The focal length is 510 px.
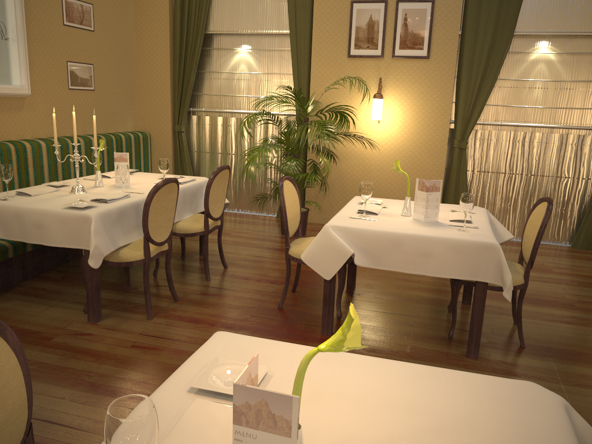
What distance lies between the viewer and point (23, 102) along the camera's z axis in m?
4.97

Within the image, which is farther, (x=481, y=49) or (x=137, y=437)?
(x=481, y=49)

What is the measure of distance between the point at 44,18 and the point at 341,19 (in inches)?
124

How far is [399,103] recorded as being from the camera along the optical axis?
233 inches

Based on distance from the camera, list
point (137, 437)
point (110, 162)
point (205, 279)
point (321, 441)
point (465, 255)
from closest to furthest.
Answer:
point (137, 437) < point (321, 441) < point (465, 255) < point (205, 279) < point (110, 162)

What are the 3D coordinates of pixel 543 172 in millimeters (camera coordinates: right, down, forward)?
(2809, -560, 5813)

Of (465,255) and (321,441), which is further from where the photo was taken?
(465,255)

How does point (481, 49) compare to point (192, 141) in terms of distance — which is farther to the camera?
point (192, 141)

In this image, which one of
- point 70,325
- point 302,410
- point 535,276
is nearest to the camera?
point 302,410

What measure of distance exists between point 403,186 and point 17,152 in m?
4.10

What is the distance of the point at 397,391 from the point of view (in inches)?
53.0

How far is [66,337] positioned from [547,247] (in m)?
4.98

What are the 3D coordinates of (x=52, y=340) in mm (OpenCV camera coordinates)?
(-1492, 729, 3148)

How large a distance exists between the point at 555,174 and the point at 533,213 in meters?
2.79

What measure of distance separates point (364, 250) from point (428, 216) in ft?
1.75

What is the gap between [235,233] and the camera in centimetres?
582

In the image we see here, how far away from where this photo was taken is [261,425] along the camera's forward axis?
2.78 ft

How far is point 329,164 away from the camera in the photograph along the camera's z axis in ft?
20.6

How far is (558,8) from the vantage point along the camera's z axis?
17.7ft

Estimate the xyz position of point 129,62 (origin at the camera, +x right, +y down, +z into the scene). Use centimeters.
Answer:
(-213, -203, 654)

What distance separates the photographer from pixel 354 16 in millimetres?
5841

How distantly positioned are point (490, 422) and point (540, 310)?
3.07 meters

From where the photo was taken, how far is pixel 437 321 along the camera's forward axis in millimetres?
3661
